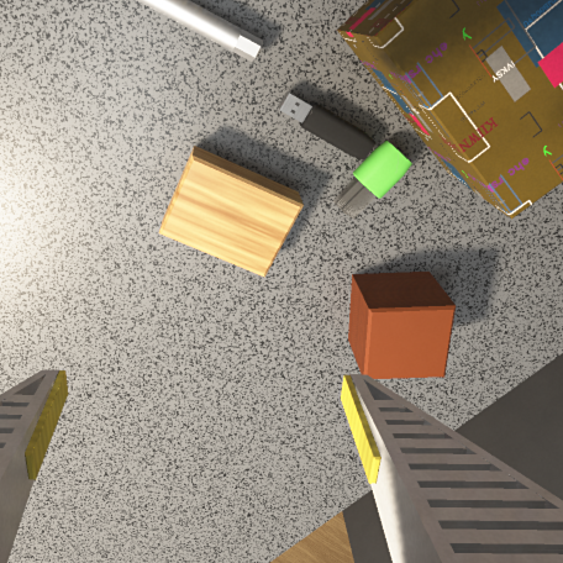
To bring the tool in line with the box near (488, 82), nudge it right.
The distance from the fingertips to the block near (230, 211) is 13.4 centimetres.
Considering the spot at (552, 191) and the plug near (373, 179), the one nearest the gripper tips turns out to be the plug near (373, 179).
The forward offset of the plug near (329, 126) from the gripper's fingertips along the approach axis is 14.2 centimetres.
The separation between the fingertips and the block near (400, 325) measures 15.3 centimetres.
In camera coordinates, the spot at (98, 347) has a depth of 30.5 centimetres.
